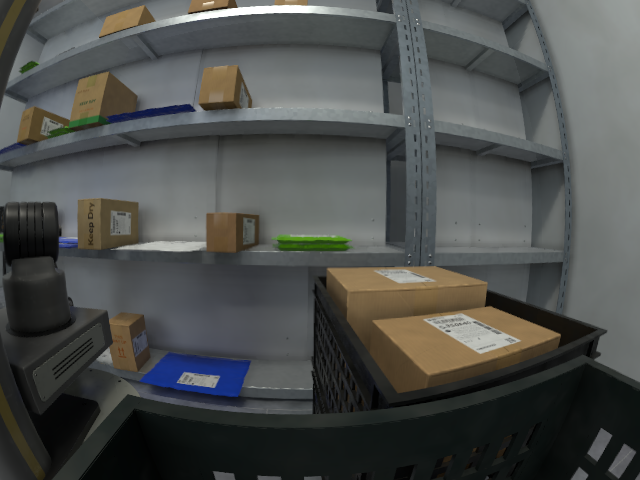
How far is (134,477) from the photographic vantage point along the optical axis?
0.307 feet

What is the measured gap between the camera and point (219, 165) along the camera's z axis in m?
1.005

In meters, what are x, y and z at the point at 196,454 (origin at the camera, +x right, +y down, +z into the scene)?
(-0.073, 0.126, 0.121)

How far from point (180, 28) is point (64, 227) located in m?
1.038

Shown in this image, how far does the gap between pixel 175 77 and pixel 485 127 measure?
1407 millimetres

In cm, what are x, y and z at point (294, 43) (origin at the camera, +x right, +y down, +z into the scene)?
(-10.9, -83.9, 100.3)

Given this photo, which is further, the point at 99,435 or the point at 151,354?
the point at 151,354

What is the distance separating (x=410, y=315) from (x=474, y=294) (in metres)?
0.138

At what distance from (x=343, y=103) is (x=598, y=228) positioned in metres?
1.172

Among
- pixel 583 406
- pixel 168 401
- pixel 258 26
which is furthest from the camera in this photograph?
pixel 258 26

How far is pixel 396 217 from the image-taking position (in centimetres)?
264.8

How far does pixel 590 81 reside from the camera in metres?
0.649

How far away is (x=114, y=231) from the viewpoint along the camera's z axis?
2.531ft

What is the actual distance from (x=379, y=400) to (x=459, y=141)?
3.414 ft

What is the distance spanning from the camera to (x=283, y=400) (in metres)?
0.867

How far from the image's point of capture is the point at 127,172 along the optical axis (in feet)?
3.189

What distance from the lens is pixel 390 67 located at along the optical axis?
1137 mm

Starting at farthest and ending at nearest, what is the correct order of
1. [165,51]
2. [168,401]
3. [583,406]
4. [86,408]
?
[165,51]
[168,401]
[86,408]
[583,406]

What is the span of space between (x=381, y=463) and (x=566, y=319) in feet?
1.291

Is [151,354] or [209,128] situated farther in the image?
[151,354]

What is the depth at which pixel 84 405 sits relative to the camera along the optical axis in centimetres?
34.1

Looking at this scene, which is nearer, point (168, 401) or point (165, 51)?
point (168, 401)

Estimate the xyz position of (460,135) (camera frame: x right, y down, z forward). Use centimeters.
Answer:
(47.5, -35.3, 83.0)
